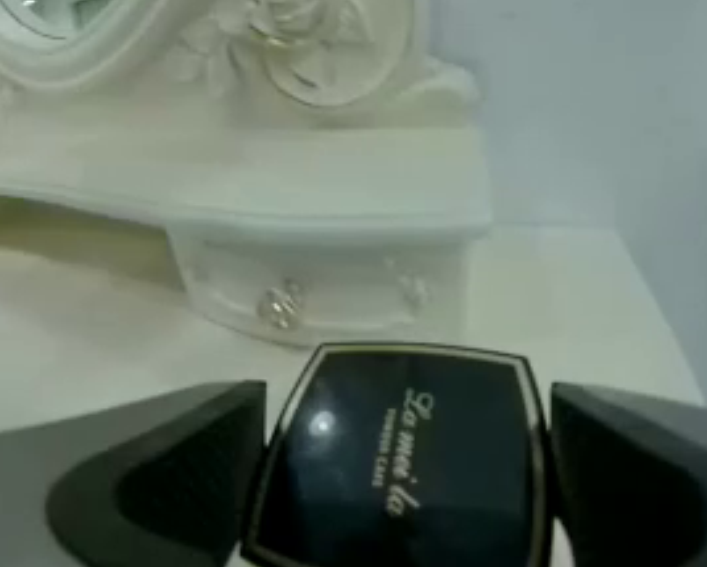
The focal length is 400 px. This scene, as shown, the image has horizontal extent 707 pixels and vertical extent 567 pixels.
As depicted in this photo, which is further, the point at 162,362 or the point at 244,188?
the point at 162,362

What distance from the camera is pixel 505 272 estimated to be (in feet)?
0.869

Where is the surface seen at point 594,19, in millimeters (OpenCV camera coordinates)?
(159, -169, 193)

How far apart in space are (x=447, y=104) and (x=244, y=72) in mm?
155

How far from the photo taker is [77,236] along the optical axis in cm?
36.6

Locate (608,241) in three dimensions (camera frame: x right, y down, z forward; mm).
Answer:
(200, -26, 275)

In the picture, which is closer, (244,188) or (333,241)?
(333,241)

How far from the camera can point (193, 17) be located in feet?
0.810

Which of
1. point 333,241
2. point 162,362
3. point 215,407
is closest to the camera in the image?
point 215,407

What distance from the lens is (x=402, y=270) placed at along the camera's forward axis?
0.189m

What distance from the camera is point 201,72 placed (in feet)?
0.910

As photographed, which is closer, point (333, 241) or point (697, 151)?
point (333, 241)

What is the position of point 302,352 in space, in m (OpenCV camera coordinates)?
(-0.029, 0.039, 0.232)

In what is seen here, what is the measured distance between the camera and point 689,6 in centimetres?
16.7

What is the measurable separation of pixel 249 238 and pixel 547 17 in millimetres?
231

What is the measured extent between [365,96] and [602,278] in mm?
210

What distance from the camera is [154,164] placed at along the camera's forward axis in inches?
9.79

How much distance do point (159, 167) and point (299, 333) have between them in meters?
0.140

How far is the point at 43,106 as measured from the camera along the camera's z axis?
1.138 feet

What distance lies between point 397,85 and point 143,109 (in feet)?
0.757

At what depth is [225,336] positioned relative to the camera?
248 millimetres

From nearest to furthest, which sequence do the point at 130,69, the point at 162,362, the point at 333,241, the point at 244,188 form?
1. the point at 333,241
2. the point at 244,188
3. the point at 162,362
4. the point at 130,69

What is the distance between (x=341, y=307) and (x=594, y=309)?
0.514 feet
